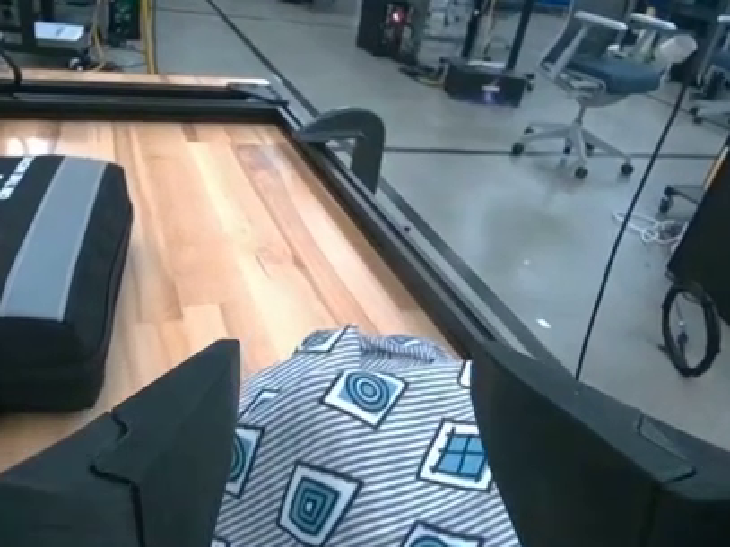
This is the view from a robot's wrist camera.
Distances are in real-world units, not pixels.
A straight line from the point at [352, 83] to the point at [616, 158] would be 1.77 meters long.
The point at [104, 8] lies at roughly 3.41 meters from the camera.
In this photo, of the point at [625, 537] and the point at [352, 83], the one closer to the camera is the point at [625, 537].
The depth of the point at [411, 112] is 3.72 meters.
